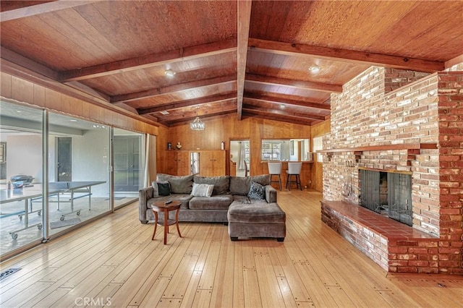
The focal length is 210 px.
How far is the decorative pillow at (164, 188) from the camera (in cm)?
435.9
